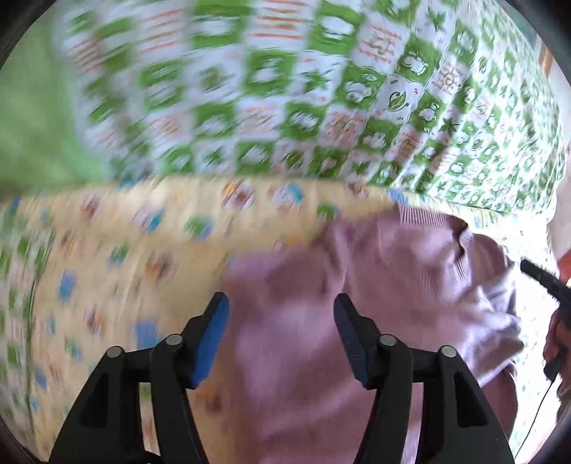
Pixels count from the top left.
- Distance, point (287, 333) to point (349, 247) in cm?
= 12.5
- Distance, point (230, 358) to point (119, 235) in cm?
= 18.0
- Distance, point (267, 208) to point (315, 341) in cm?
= 15.0
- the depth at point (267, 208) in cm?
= 24.8
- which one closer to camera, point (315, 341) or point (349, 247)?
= point (315, 341)
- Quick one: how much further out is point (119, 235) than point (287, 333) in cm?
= 3.4
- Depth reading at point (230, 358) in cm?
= 15.9
